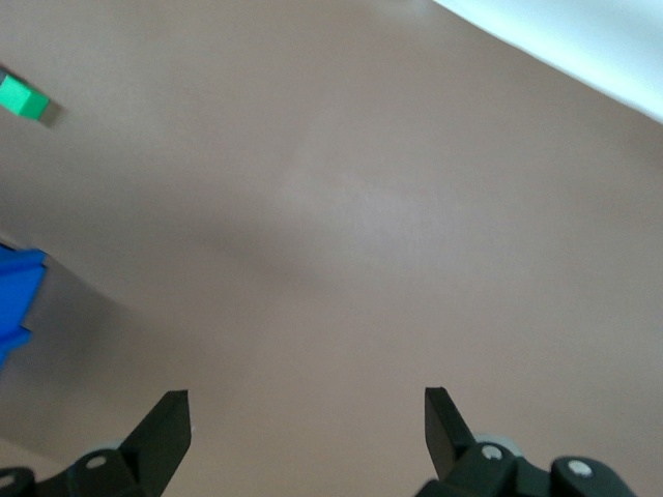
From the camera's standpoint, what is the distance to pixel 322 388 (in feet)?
1.968

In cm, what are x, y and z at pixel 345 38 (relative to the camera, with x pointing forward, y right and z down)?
(54.7, 1.6, -29.0)

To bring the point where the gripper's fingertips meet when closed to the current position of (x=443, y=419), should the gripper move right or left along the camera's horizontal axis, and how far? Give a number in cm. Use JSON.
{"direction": "right", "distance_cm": 4.5}

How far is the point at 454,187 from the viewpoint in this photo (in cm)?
57.0

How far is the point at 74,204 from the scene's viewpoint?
1.858 feet

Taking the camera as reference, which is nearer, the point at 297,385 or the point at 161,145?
the point at 161,145

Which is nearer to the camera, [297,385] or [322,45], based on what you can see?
[322,45]

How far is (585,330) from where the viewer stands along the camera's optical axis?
595 millimetres

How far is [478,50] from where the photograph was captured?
1.804 ft

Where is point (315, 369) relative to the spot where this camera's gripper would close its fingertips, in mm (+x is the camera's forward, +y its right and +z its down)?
(433, -17, 117)

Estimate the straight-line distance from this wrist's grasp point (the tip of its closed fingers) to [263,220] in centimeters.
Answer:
43.1

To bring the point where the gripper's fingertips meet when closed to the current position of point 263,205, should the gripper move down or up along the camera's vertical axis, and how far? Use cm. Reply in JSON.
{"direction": "up", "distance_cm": 12.3}

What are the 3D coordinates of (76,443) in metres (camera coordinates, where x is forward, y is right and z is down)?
(0.603, -0.392, 0.295)

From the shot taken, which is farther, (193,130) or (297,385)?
(297,385)

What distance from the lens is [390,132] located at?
1.841ft

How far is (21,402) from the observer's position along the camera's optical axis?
59.6cm

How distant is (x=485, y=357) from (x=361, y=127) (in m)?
0.384

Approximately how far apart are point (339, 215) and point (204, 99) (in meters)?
0.247

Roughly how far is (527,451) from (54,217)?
78.8 cm

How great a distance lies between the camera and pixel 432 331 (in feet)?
1.946

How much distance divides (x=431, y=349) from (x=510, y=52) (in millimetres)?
437

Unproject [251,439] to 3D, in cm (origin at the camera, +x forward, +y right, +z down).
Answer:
(60.7, -12.6, 28.8)

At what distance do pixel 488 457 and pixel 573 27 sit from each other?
608 mm

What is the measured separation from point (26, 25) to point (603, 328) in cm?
92.5

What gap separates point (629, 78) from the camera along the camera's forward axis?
0.539 meters
